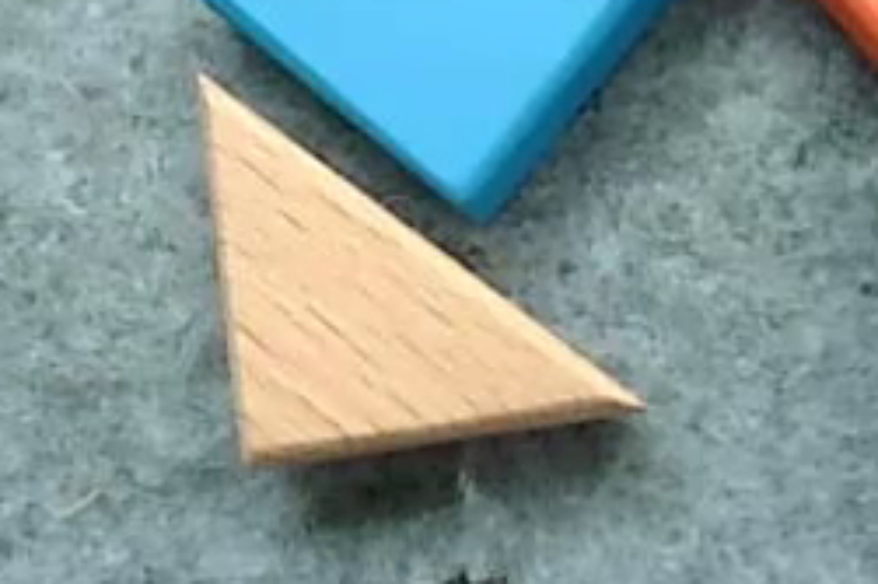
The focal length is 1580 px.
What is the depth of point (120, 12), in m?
0.149
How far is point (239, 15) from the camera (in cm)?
13.9
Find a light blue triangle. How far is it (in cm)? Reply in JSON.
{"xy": [459, 47], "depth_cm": 13.4}
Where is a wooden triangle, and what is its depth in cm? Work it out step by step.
Position in the image: (372, 344)
Edge pixels: (259, 461), (422, 241)
Span in pixels = √((422 - 259)² + (461 - 241)²) = 274 px
Real span ≈ 2.3 cm
Depth = focal length × real span / span in pixels = 1580 × 2.3 / 274 = 13.3 cm
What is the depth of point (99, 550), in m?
0.145
